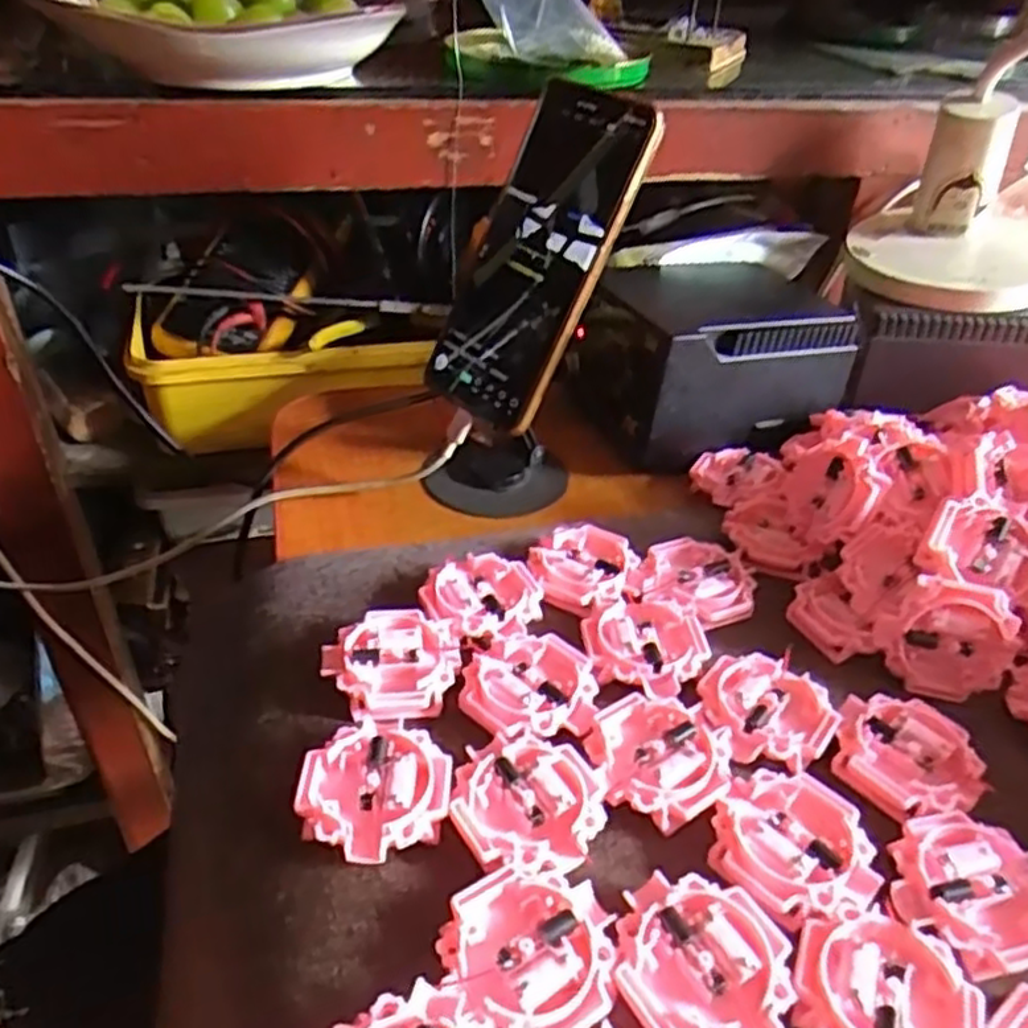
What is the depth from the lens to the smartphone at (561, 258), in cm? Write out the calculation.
Edge pixels: (625, 94), (475, 421)
Actual size across the line of sight ≈ 18.2 cm
Apparent size = √((625 − 475)² + (421 − 94)²) = 360 px
Focal length ≈ 850 px
Distance = focal length × actual size ÷ apparent size = 850 × 18.2 ÷ 360 = 43.0 cm
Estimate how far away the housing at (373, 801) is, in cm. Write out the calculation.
Edge pixels: (295, 792), (450, 792)
Actual size across the line of sight ≈ 5.5 cm
Apparent size = 450 − 295 = 155 px
Distance = focal length × actual size ÷ apparent size = 850 × 5.5 ÷ 155 = 30.2 cm
